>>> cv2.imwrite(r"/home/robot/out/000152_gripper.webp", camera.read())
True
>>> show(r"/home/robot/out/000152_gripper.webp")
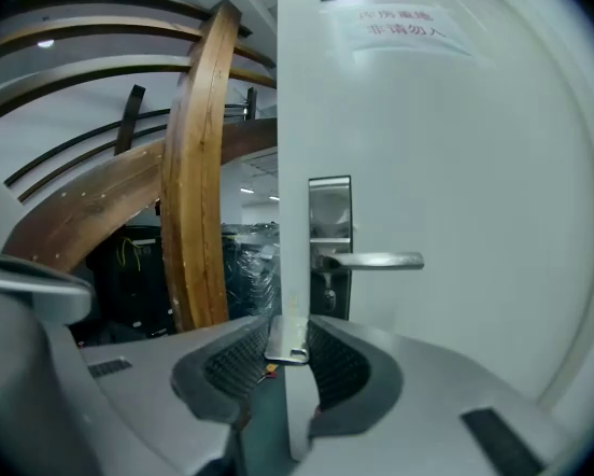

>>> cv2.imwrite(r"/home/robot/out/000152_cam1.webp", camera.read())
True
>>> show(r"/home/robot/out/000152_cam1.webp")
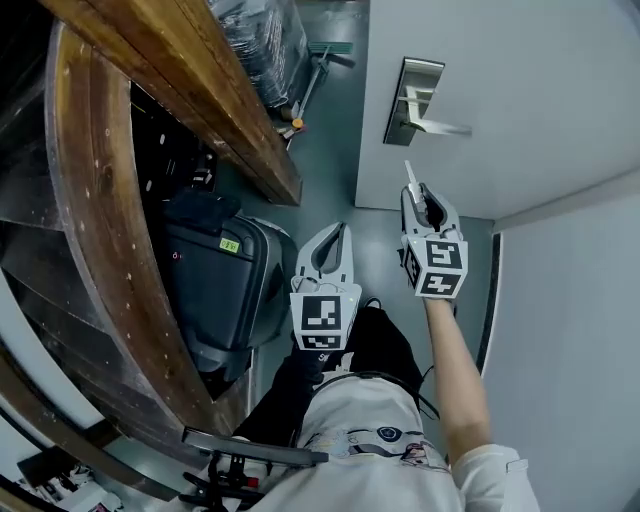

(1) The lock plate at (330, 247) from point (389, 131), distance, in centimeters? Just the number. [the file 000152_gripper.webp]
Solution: 20.7
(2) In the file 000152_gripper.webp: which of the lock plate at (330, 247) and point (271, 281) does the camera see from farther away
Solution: point (271, 281)
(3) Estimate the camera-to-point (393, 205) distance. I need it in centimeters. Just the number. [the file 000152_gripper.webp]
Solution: 22.1
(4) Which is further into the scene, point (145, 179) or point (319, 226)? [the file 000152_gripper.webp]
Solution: point (145, 179)
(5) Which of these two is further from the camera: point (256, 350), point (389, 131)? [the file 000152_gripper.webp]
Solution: point (389, 131)
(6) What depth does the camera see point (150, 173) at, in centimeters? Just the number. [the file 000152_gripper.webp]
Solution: 39.0
